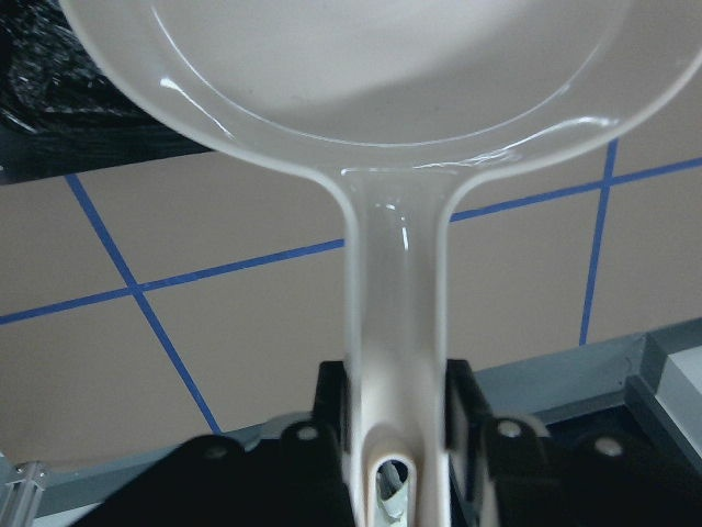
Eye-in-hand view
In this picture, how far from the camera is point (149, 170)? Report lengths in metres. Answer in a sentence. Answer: In camera coordinates, point (149, 170) has a depth of 0.419 metres.
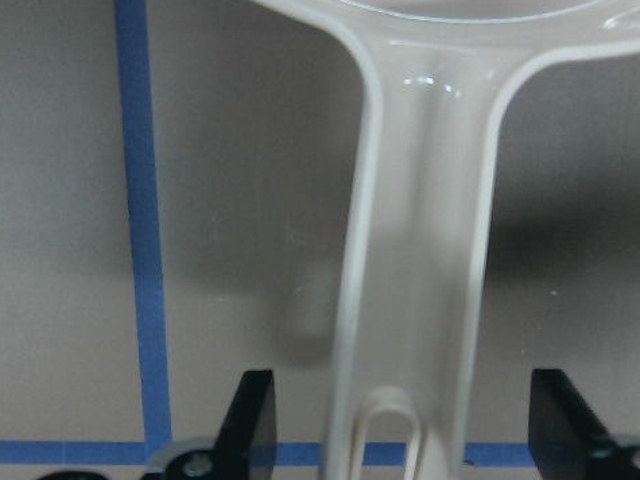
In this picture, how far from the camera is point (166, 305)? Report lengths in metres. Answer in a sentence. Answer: In camera coordinates, point (166, 305) has a depth of 0.221 metres.
